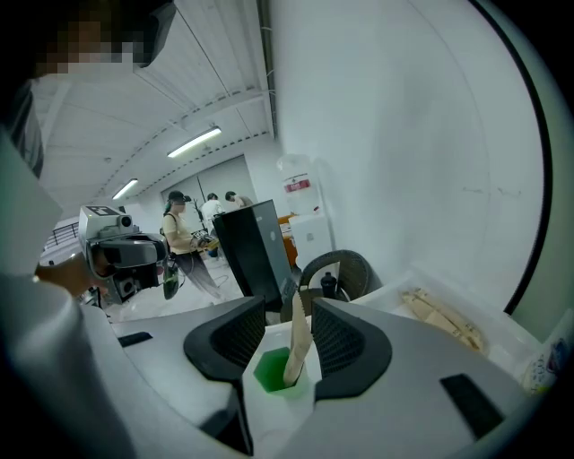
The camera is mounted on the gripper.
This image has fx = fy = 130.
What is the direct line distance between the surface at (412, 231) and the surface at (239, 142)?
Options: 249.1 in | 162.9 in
162.9 in
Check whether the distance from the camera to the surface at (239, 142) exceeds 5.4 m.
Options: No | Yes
No
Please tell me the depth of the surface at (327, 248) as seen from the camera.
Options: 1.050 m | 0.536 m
1.050 m
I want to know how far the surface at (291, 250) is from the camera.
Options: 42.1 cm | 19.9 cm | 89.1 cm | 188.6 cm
188.6 cm
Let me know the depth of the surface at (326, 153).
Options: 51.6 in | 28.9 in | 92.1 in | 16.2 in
28.9 in
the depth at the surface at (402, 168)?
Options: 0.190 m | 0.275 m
0.275 m
